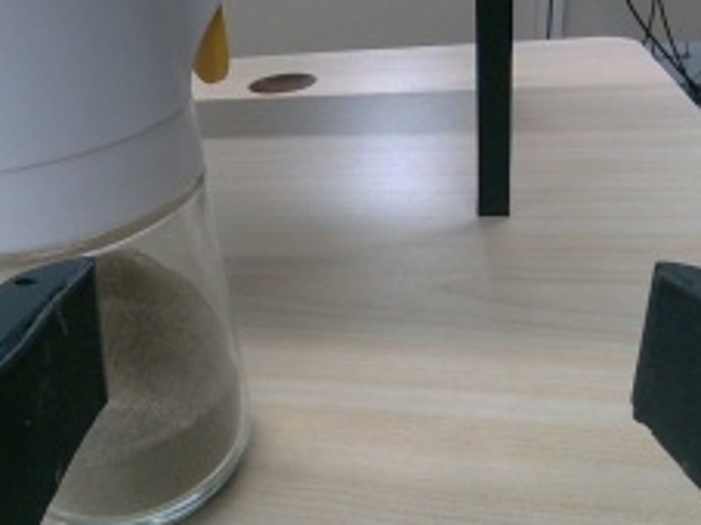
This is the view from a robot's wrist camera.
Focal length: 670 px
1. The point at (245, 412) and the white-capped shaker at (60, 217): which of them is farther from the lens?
the point at (245, 412)
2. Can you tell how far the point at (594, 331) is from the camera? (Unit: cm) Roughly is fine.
about 20 centimeters
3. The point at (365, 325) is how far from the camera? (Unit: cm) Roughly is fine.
about 21 centimeters
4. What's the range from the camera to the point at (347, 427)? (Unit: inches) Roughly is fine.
about 7 inches
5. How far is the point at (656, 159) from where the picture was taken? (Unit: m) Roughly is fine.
about 0.31 meters
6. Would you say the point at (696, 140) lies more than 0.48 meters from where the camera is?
no
